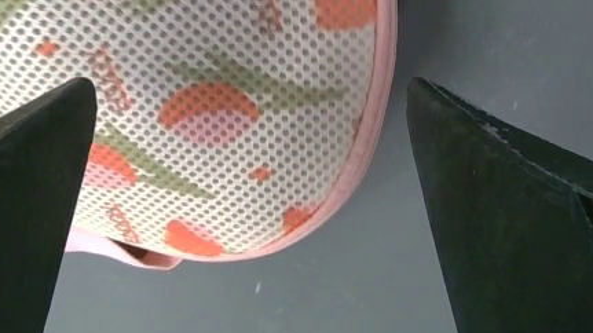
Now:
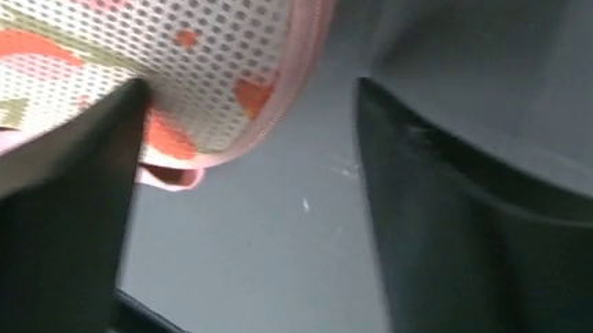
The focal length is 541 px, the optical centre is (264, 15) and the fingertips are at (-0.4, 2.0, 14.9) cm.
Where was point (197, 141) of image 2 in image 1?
[228, 245]
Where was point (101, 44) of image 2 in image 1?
[173, 169]
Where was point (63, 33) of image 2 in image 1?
[145, 155]
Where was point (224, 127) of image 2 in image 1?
[260, 237]
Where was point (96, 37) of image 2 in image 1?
[175, 163]
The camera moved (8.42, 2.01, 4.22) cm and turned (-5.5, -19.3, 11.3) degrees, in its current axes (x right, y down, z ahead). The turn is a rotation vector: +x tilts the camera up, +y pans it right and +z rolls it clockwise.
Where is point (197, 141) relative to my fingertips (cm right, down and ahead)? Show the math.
In image 1: (228, 245)
Lens distortion: small
Corrected for the turn = (228, 245) rotated by (5.5, 19.3, -11.3) degrees = (453, 180)
Shift in x = 453 − 197 = 256 px
Pixels from centre = 453 − 264 = 189 px
Depth = (focal length × move right − pixels from centre × move ahead) ÷ shift = (541 × 8.42 − 189 × 4.22) ÷ 256 = (4555.22 − 797.58) ÷ 256 = 3757.64 ÷ 256 = 14.7 cm
Right of the camera = (x − centre x) × depth ÷ focal length = (197 − 264) × 14.7 ÷ 541 = -1.8 cm
Down from the camera = (y − centre y) × depth ÷ focal length = (141 − 15) × 14.7 ÷ 541 = 3.4 cm
Offset = (right, down, depth) − fingertips = (-1.8, 3.4, 14.7) − (-0.4, 2.0, 14.9) = (-1.4, 1.4, -0.2) cm
Is that point where the fingertips would close? yes
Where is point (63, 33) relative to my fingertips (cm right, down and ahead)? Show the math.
In image 1: (145, 155)
Lens distortion: small
Corrected for the turn = (145, 155) rotated by (5.5, 19.3, -11.3) degrees = (353, 102)
Shift in x = 353 − 63 = 290 px
Pixels from centre = 353 − 264 = 89 px
Depth = (focal length × move right − pixels from centre × move ahead) ÷ shift = (541 × 8.42 − 89 × 4.22) ÷ 290 = (4555.22 − 375.58) ÷ 290 = 4179.64 ÷ 290 = 14.4 cm
Right of the camera = (x − centre x) × depth ÷ focal length = (63 − 264) × 14.4 ÷ 541 = -5.4 cm
Down from the camera = (y − centre y) × depth ÷ focal length = (33 − 15) × 14.4 ÷ 541 = 0.5 cm
Offset = (right, down, depth) − fingertips = (-5.4, 0.5, 14.4) − (-0.4, 2.0, 14.9) = (-5.0, -1.5, -0.5) cm
Is that point where the fingertips would close? no
